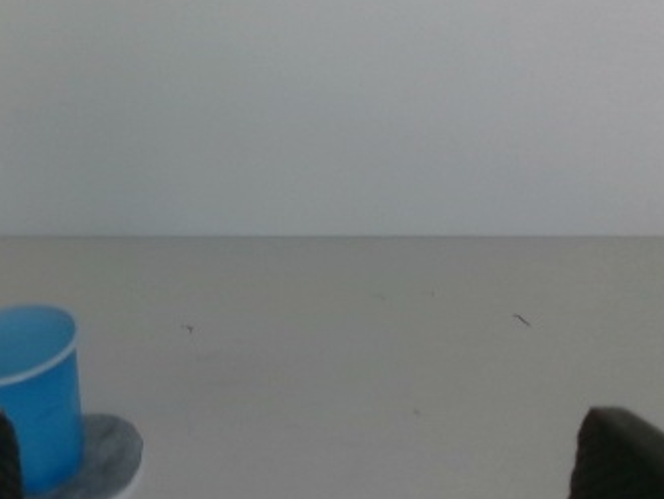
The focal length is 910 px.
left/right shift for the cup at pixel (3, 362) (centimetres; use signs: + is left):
+13
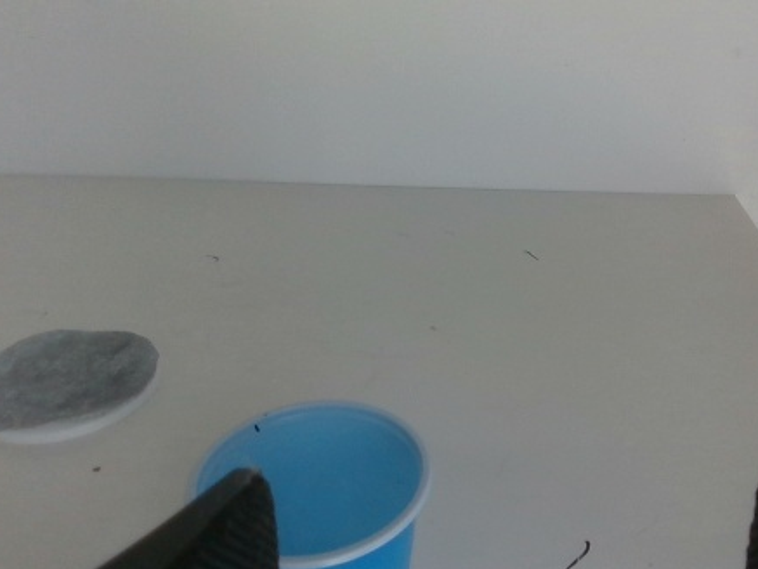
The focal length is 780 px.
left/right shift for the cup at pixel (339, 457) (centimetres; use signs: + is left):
+5
